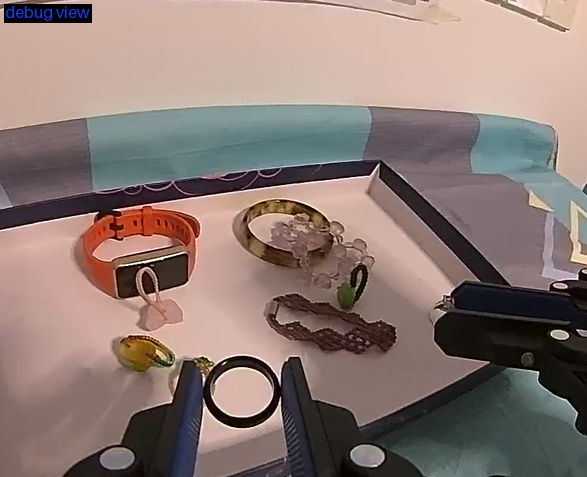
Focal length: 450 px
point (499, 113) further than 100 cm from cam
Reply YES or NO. NO
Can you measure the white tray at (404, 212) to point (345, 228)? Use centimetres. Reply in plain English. The estimated distance from point (345, 228) to the white tray at (404, 212) is 5.1 cm.
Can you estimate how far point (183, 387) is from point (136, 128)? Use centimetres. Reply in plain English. The distance from point (136, 128) to point (183, 387) is 25.9 cm.
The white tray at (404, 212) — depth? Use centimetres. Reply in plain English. The depth at the white tray at (404, 212) is 33.3 cm.
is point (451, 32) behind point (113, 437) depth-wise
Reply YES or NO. YES
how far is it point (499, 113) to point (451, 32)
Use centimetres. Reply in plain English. The Euclidean distance from point (499, 113) to point (451, 32) measures 15.6 cm.
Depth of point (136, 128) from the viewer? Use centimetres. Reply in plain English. Point (136, 128) sits 31.3 cm from the camera.
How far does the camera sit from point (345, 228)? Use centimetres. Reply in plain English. Point (345, 228) has a depth from the camera of 31.8 cm.
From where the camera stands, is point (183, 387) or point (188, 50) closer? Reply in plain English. Weighing point (183, 387) against point (188, 50) for camera distance, the nearer is point (183, 387).
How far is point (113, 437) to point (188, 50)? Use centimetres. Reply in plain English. A straight line from point (113, 437) to point (188, 50) would be 27.3 cm long.
